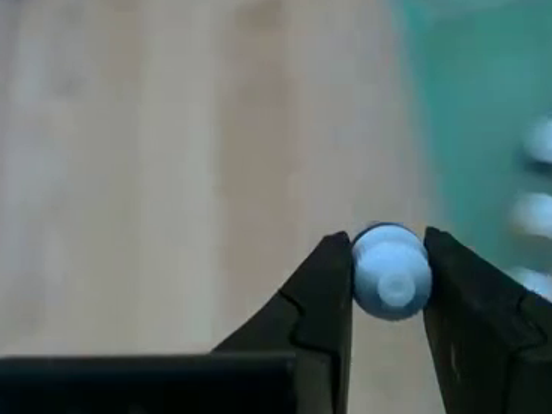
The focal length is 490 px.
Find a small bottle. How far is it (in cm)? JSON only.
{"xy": [387, 272], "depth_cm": 8.6}
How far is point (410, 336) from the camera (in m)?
0.233
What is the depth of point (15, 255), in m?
0.283
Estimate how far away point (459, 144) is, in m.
0.249
